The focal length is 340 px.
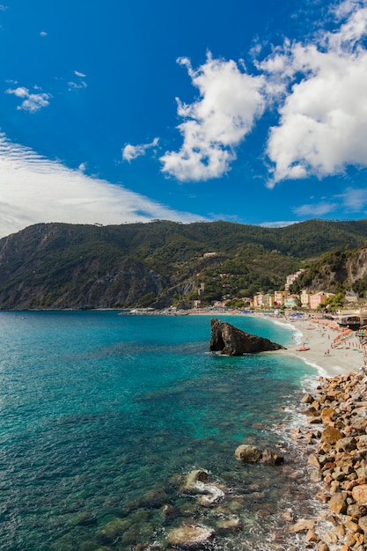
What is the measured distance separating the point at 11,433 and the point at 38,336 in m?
62.8

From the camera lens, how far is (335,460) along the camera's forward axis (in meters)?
14.7

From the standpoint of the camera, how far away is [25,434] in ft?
64.4

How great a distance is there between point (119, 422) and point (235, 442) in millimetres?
7662

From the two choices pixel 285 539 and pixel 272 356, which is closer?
pixel 285 539

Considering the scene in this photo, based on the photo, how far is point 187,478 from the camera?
14023mm

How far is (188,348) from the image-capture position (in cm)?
5522

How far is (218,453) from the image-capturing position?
53.5ft

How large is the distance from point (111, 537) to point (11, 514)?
4275 mm

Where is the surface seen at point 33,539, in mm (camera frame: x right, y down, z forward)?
(-4814, 8460, 10758)

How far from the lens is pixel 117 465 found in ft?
50.7

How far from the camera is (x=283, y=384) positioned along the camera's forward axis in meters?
29.7

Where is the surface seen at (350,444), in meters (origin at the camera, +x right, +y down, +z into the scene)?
(7.57, 7.63, 15.22)

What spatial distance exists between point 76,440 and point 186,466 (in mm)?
6827

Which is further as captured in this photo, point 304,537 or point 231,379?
point 231,379

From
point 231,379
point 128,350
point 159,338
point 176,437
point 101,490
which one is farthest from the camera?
point 159,338

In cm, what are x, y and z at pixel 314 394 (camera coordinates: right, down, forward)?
(1021, 929, 2619)

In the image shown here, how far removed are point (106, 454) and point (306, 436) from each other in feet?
34.4

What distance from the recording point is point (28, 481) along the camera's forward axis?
14.4m

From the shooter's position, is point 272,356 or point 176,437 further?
point 272,356

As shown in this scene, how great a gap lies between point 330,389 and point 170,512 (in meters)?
19.4

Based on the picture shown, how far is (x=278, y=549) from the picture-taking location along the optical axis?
9.84 meters

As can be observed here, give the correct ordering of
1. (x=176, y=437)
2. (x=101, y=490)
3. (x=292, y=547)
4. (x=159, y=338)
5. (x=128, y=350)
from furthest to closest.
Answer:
(x=159, y=338), (x=128, y=350), (x=176, y=437), (x=101, y=490), (x=292, y=547)
